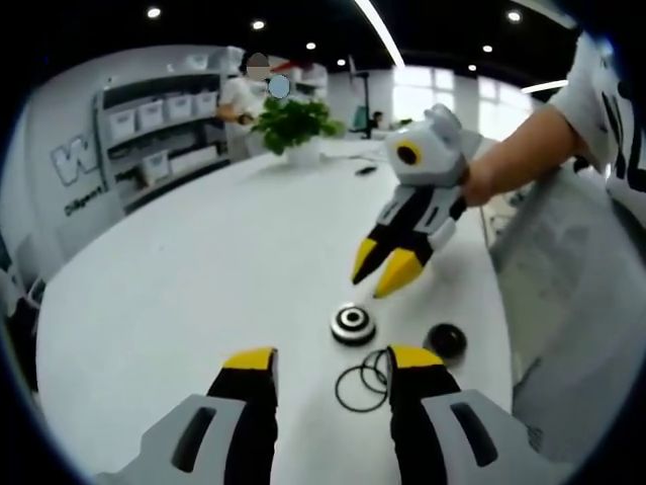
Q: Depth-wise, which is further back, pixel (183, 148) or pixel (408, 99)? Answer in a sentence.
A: Pixel (408, 99) sits farther back.
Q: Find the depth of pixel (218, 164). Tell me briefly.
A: Depth: 2.49 m.
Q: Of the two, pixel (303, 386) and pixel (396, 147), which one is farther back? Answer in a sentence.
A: Pixel (396, 147) sits farther back.
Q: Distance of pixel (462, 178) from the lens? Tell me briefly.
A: Estimated at 0.19 m.
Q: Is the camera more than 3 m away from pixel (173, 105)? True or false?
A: false
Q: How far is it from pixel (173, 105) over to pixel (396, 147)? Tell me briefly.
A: 2.28 m or so.
